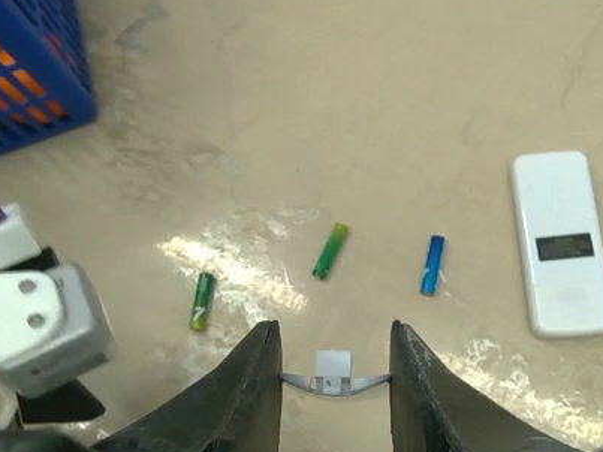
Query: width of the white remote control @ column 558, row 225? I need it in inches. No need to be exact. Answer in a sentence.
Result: The real width of the white remote control @ column 558, row 225 is roughly 2 inches.
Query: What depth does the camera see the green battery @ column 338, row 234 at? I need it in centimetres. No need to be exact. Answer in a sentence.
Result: From the viewpoint of this photo, the green battery @ column 338, row 234 is 43 centimetres away.
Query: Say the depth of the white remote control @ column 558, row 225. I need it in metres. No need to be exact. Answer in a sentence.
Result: The white remote control @ column 558, row 225 sits 0.41 metres from the camera.
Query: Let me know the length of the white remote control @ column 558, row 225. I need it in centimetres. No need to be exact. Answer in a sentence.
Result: In the real world, the longest dimension of the white remote control @ column 558, row 225 is about 13 centimetres.
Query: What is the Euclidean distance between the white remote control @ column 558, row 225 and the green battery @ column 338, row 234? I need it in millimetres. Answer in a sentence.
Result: The straight-line distance between the white remote control @ column 558, row 225 and the green battery @ column 338, row 234 is 155 millimetres.
